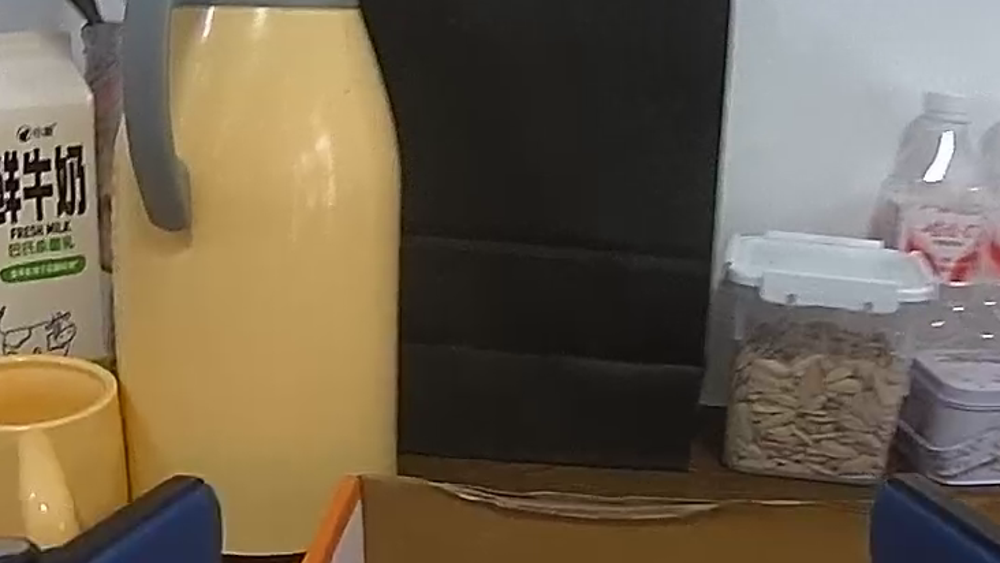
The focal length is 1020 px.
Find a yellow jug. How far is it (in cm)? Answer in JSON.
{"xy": [254, 167], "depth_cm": 41.6}
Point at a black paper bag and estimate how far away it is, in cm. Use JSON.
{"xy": [551, 32], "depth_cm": 54.7}
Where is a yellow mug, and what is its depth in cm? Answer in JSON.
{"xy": [26, 432], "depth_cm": 38.4}
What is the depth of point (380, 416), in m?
0.48
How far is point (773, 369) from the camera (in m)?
0.56
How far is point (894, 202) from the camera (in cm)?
65.2
